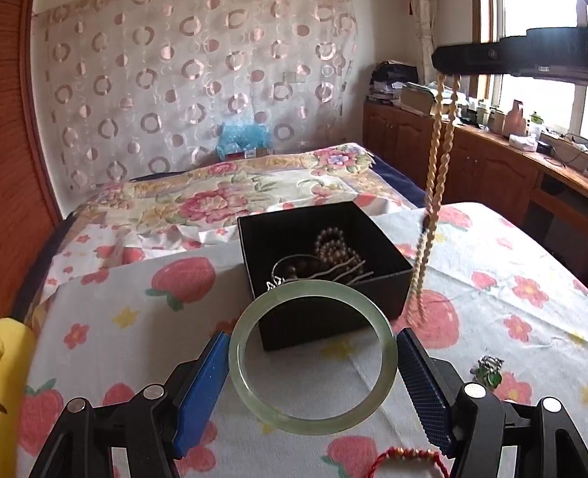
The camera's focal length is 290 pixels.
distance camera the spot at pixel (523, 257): Approx. 309 millimetres.
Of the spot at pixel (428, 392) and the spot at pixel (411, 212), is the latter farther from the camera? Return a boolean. True
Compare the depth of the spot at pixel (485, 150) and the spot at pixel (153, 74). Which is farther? The spot at pixel (153, 74).
